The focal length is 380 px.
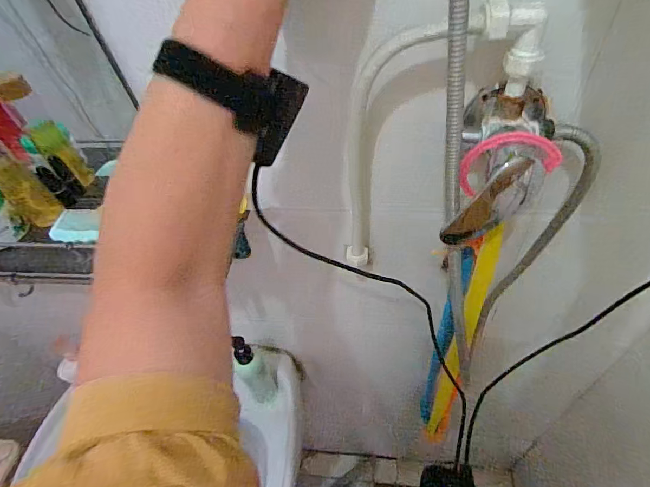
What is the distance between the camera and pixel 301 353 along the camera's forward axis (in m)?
0.814

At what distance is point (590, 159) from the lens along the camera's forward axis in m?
0.355

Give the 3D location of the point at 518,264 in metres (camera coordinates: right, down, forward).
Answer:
(0.268, 0.030, 0.507)

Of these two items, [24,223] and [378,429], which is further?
[378,429]

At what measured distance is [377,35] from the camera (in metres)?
0.337

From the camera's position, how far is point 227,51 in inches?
8.74

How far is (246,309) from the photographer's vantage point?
716mm

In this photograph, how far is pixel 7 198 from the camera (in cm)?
49.2

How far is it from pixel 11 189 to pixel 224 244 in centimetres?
39.9

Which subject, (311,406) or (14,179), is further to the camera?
(311,406)

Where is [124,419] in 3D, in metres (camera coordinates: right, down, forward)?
(-0.104, 0.093, 0.205)

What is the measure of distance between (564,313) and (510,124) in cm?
36.2

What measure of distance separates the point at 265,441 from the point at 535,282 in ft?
1.917

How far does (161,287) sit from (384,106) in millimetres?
279

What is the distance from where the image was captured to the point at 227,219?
0.843 ft

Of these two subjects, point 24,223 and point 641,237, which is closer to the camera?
point 641,237

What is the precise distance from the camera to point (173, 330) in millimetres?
231

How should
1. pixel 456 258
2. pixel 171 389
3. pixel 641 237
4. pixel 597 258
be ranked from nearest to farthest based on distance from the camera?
pixel 171 389, pixel 456 258, pixel 641 237, pixel 597 258

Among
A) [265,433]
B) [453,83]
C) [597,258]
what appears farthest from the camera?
[265,433]

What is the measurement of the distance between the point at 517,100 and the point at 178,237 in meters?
0.295

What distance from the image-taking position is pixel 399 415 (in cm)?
87.0

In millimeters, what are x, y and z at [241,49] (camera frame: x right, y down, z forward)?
(-47, -110, 223)

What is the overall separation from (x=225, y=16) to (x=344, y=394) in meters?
0.804
